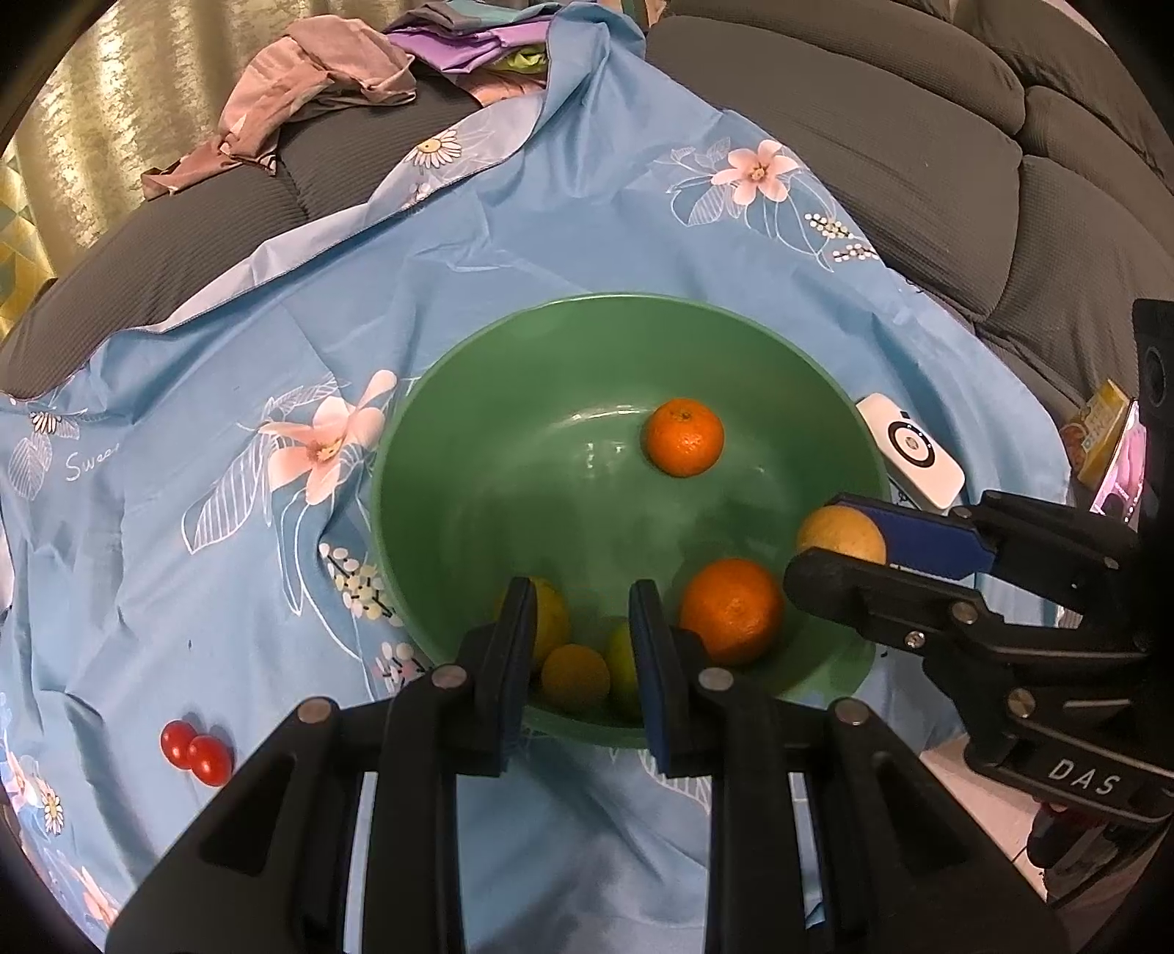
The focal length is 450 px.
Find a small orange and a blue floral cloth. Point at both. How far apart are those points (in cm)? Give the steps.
Small orange: pixel (682, 437), depth ≈ 22.4 cm
Blue floral cloth: pixel (512, 241), depth ≈ 41.0 cm
Gap across the image ≈ 25.5 cm
Depth gap = 41.0 − 22.4 = 18.6 cm
Straight-line distance = √(gap across the image² + depth gap²) = √(25.5² + 18.6²) = 31.6 cm
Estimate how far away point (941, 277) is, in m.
0.424
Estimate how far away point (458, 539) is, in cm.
20.6
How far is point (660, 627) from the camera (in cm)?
9.5
